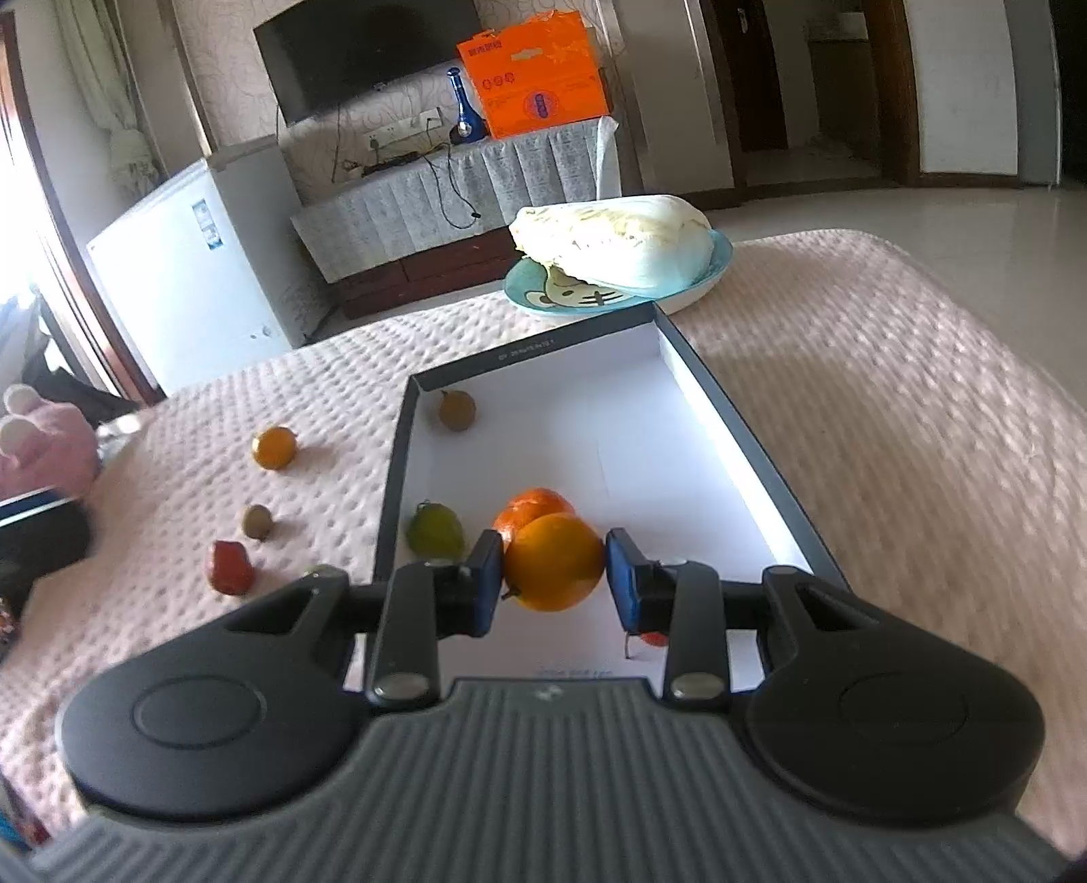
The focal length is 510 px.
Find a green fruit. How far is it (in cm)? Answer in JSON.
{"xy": [435, 534], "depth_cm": 24.0}
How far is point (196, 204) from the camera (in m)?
1.335
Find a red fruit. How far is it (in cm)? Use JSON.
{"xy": [232, 574], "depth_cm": 25.6}
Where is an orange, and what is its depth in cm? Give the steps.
Position in the image: (552, 565)
Edge pixels: (511, 591), (596, 534)
Apparent size = √((596 - 511)² + (591 - 534)²) = 102 px
Physical size ≈ 2.9 cm
Distance = focal length · physical size / apparent size = 510 · 2.9 / 102 = 14.5 cm
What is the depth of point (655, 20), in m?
1.463
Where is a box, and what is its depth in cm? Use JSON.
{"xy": [534, 75], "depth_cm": 132.6}
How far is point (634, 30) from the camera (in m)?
1.495
